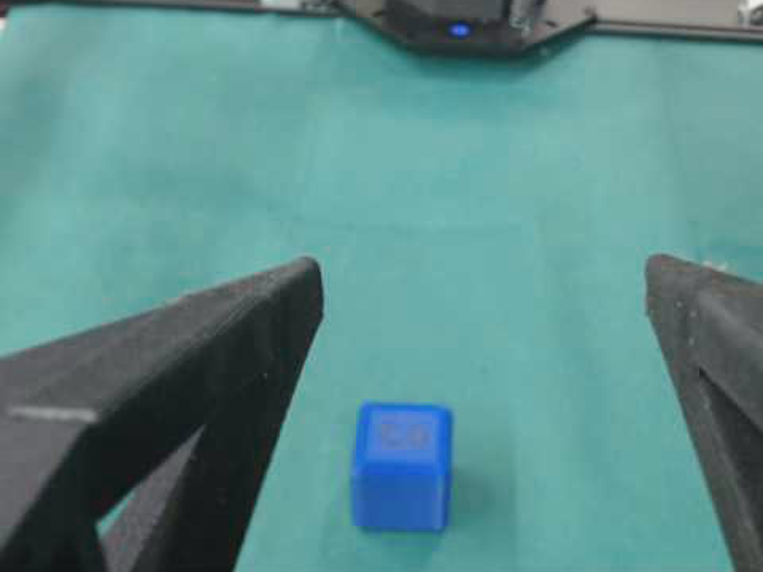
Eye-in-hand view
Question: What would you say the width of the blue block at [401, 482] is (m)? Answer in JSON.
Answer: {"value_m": 0.038}

